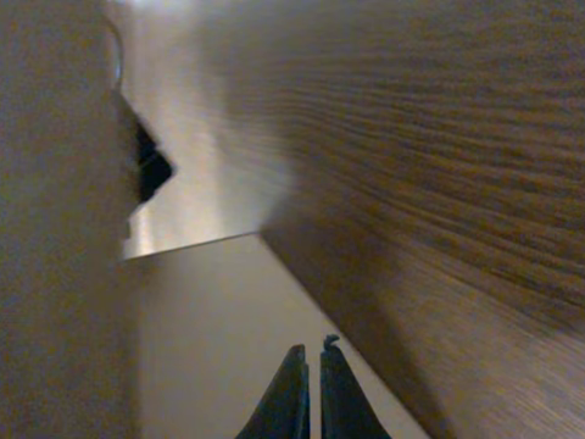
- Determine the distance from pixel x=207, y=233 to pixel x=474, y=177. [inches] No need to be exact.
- Approx. 13 inches
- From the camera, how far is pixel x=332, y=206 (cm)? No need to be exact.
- Approx. 17 centimeters
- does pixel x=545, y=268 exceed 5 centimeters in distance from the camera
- Yes
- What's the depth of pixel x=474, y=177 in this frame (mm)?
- Approx. 103 millimeters
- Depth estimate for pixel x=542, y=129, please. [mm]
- Approx. 84 millimeters
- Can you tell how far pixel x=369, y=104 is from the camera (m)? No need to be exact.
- Approx. 0.14 meters
